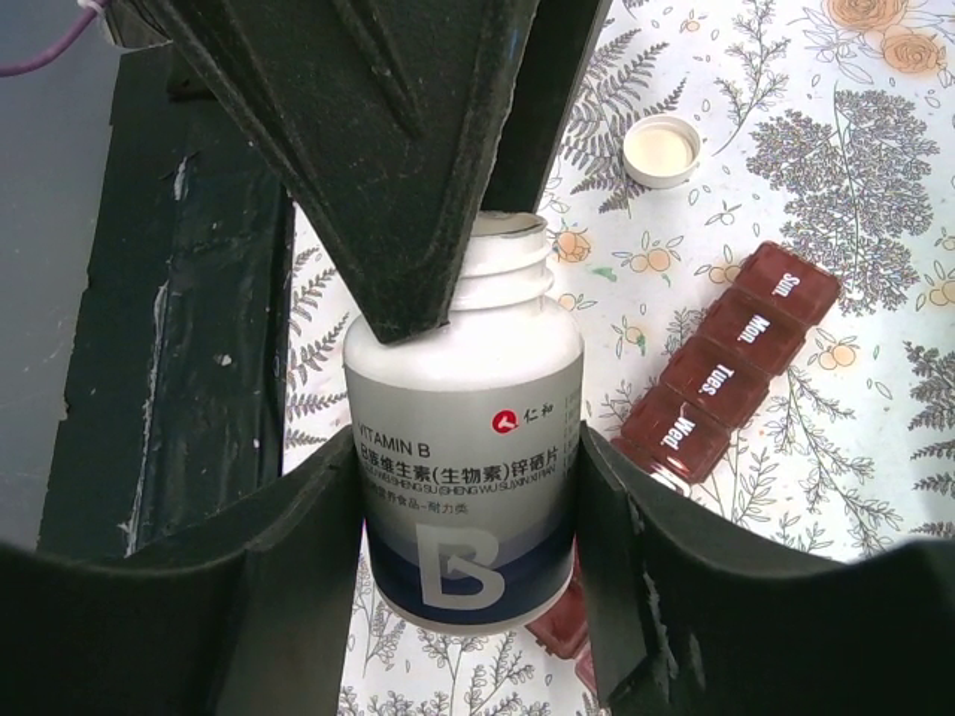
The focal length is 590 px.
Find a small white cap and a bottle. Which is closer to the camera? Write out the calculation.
Small white cap: at (661, 145), depth ≈ 31.5 cm
Bottle: at (466, 410), depth ≈ 10.4 cm
Depths: 10.4 < 31.5
Closer to the camera: bottle
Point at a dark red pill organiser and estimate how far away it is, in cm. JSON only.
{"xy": [751, 334], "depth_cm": 25.1}
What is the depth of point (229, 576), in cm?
6.3
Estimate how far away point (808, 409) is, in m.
0.26
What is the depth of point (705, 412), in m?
0.24
